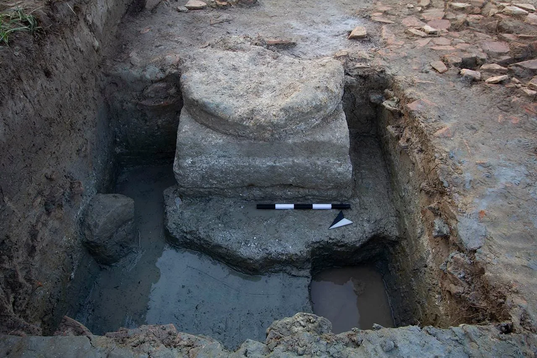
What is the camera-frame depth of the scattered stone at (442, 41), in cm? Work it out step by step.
Opposite edges: (432, 41), (450, 41)
Actual span across the view ≈ 15.9 cm
Span in the image = 450 - 432 = 18 px
Focal length ≈ 400 px
Depth = focal length · actual span / span in the image = 400 · 15.9 / 18 = 353.3 cm
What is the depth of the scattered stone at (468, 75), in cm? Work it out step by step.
Opposite edges: (459, 72), (481, 77)
Actual span across the view ≈ 17.4 cm
Span in the image = √((481 - 459)² + (77 - 72)²) = 23 px
Depth = focal length · actual span / span in the image = 400 · 17.4 / 23 = 302.6 cm
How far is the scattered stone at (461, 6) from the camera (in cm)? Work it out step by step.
Opposite edges: (449, 4), (470, 6)
Actual span across the view ≈ 20.3 cm
Span in the image = √((470 - 449)² + (6 - 4)²) = 21 px
Depth = focal length · actual span / span in the image = 400 · 20.3 / 21 = 386.7 cm
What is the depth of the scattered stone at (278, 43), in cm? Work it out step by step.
Opposite edges: (265, 42), (296, 43)
Actual span across the view ≈ 26.7 cm
Span in the image = √((296 - 265)² + (43 - 42)²) = 31 px
Depth = focal length · actual span / span in the image = 400 · 26.7 / 31 = 344.5 cm
